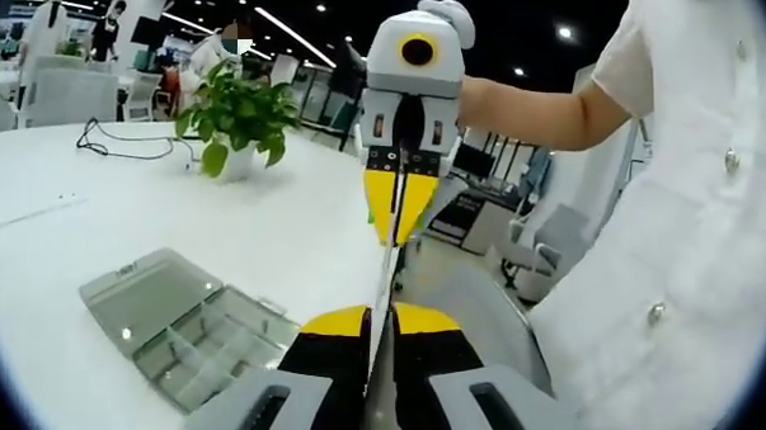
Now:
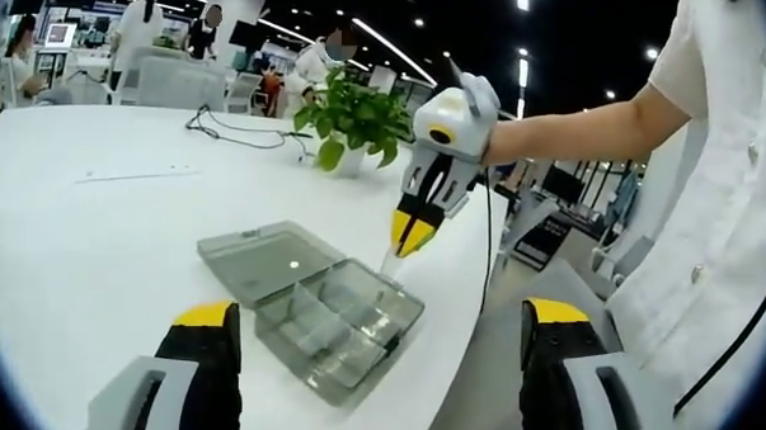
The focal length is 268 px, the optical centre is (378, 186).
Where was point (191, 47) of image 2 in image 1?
[93, 49]
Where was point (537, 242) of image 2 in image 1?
[452, 219]
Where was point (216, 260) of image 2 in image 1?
[97, 307]
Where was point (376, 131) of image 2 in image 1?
[260, 128]
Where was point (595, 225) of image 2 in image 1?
[509, 196]
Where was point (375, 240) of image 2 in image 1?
[261, 252]
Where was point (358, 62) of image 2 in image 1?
[261, 52]
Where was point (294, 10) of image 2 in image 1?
[197, 2]
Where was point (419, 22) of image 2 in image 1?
[322, 8]
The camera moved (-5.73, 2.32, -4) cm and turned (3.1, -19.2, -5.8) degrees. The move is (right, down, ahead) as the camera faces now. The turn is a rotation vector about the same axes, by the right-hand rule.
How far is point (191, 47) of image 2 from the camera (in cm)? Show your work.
Same point in image 1: (93, 49)
Lens distortion: too large to triangulate
Depth ≈ 263.9 cm
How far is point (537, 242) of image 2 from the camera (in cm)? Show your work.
Same point in image 1: (452, 219)
Lens distortion: too large to triangulate
Depth ≈ 269.3 cm
